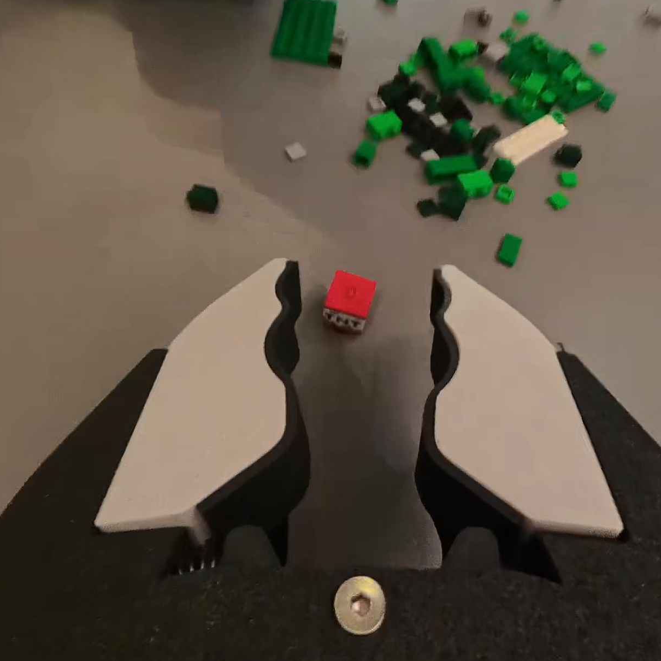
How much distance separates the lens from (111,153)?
204 millimetres

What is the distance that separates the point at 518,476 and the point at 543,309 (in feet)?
0.459

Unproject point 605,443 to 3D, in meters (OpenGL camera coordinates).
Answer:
(0.046, -0.019, -0.071)

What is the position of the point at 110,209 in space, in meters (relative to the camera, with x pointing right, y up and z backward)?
(-0.091, 0.052, -0.191)

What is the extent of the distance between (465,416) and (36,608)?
0.210ft

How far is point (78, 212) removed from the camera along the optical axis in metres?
0.190

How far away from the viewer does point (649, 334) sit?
18.5cm

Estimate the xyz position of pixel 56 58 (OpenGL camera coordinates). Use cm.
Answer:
(-13.8, 13.9, -22.8)

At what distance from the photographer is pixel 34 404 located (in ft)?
0.514

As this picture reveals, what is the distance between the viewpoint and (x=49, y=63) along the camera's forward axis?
0.743ft

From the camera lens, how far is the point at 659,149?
0.780 ft

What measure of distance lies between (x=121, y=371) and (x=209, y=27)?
0.209m

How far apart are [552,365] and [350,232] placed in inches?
4.98

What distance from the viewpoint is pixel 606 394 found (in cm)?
7.9

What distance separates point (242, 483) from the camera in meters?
0.069

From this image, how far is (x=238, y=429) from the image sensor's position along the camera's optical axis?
3.04 inches
